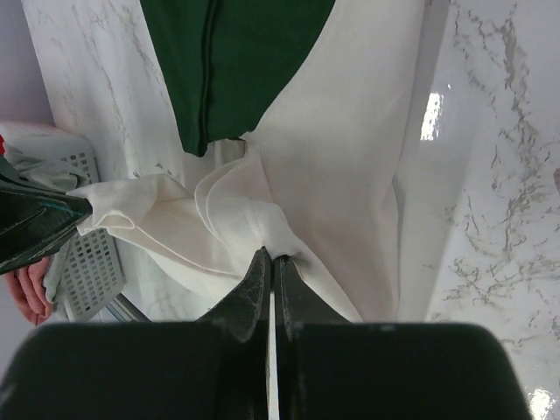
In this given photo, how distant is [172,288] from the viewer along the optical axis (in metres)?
0.48

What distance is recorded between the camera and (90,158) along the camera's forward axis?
505 millimetres

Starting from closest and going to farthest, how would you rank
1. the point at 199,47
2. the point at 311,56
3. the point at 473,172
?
the point at 473,172
the point at 311,56
the point at 199,47

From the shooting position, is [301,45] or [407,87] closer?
[407,87]

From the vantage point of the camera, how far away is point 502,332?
18.8 cm

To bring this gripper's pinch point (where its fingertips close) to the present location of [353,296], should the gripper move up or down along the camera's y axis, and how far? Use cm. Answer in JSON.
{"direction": "down", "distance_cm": 3.9}

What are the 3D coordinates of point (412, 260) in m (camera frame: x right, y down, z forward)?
(0.083, 0.031, 0.212)

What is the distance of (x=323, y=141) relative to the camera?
210mm

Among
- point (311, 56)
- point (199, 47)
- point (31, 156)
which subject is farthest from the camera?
point (31, 156)

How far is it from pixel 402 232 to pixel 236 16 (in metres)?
0.17

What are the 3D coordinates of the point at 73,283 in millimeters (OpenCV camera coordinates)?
(-310, 110, 514)

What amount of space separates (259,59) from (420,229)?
0.477 feet

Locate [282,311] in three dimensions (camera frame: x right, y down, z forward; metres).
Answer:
(0.001, 0.025, 0.084)

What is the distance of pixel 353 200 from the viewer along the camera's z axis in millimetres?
216

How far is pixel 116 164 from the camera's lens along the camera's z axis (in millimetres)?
470

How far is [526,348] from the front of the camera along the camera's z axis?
0.600 feet

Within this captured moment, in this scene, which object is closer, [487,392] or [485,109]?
[487,392]

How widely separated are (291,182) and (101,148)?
37.5 centimetres

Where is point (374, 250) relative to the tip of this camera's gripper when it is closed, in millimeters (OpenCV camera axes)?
(64, 5, 72)

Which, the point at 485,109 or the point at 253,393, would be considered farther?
the point at 485,109

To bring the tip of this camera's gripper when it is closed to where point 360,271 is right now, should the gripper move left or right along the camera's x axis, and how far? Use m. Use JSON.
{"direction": "right", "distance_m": 0.058}

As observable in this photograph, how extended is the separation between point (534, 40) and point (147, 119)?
34.5 centimetres

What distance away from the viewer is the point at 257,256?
13.5cm

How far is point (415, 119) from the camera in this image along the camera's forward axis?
0.18 meters

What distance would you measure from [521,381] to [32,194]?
0.35 metres

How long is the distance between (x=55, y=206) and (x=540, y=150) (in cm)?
30.9

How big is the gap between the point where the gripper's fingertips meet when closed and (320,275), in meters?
0.02
